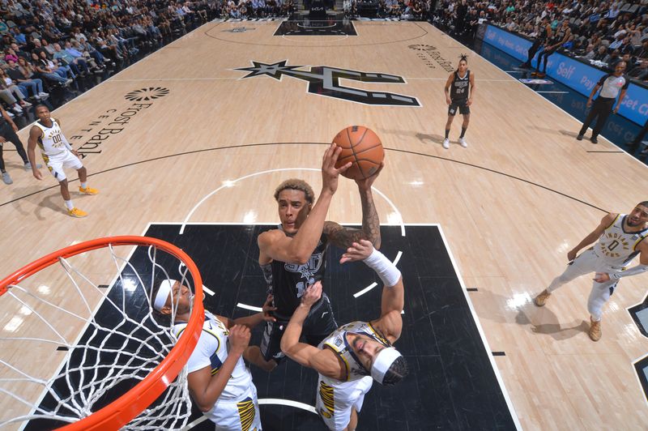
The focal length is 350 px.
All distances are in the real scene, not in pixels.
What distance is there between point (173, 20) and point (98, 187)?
17.9 m

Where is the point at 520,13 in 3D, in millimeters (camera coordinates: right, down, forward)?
(10122, -10414, 18188)

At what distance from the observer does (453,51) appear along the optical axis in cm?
1534

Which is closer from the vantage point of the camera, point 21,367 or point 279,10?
point 21,367

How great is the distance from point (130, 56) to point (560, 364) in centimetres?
1789

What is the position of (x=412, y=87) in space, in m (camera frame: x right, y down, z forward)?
(2.84, -4.10, 11.28)

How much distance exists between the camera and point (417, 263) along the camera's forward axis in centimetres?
492

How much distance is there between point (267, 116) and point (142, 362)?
7048 millimetres

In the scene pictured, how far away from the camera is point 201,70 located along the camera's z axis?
42.5 feet

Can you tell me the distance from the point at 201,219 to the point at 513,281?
15.5 feet

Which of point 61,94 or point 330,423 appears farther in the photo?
point 61,94

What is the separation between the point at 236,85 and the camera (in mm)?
11562

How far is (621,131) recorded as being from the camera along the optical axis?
8758 mm

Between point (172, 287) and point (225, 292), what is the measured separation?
222cm

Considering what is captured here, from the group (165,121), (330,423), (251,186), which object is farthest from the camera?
(165,121)

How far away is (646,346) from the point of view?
3.95 metres

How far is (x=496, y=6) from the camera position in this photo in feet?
67.4

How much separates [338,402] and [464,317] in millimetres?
2289

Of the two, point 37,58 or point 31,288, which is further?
point 37,58

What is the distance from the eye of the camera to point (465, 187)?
6.55 metres

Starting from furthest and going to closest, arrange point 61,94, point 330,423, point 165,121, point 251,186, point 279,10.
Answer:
point 279,10 → point 61,94 → point 165,121 → point 251,186 → point 330,423

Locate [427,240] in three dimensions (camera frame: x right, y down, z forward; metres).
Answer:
(1.55, 0.37, 5.31)

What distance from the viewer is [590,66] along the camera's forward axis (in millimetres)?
10531
